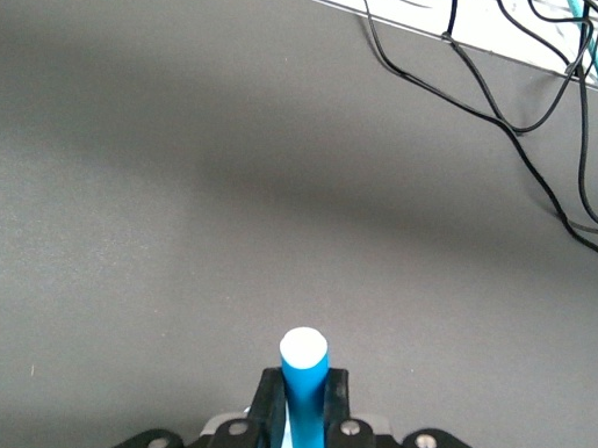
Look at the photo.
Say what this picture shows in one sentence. A robot gripper with black fingers holds a blue cylindrical object with a white end over a plain grey surface, with black cables at the upper right.
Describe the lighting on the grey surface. Uneven and fairly dim, with soft shadows
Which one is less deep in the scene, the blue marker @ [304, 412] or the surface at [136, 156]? blue marker @ [304, 412]
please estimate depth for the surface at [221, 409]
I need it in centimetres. 30.4
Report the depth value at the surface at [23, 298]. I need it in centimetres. 30.7
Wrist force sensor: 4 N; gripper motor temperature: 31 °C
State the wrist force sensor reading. 4 N
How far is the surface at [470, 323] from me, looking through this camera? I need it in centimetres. 34.4
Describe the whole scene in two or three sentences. A plain grey surface fills most of the view, with soft shadows across it. At the bottom, black gripper fingers hold a blue cylinder with a white end. Black cables loop across the upper right, where a bright white area is visible beyond the grey surface's edge.
